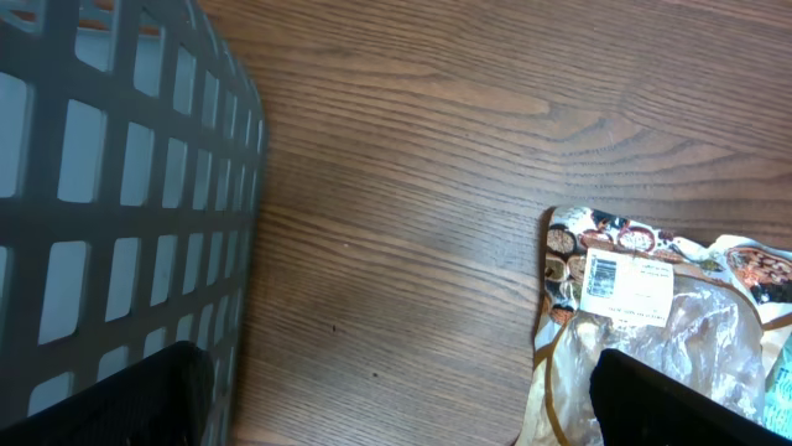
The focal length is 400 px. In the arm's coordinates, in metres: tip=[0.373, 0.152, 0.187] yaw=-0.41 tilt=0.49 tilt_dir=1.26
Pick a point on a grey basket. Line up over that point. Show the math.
Grey basket: pixel (133, 130)
Where the gripper would land: (410, 279)
Gap right in the image ≈ -0.084 m
Gap up in the image ≈ 0.064 m
Image right, in the arm's axes = (cos(yaw), sin(yaw)) = (cos(-0.41), sin(-0.41)) = (0.917, -0.399)
Image up, in the arm's axes = (-sin(yaw), cos(yaw)) = (0.399, 0.917)
Move = gap right × image right + gap up × image up = -0.084 × (0.917, -0.399) + 0.064 × (0.399, 0.917) = (-0.051, 0.092) m
New position = tip + move = (0.373, 0.152) + (-0.051, 0.092) = (0.322, 0.244) m
Distance to move = √((-0.051)² + 0.092²) = 0.105 m
Already lined up (within 0.02 m)? 0.105 ≥ 0.02, so no
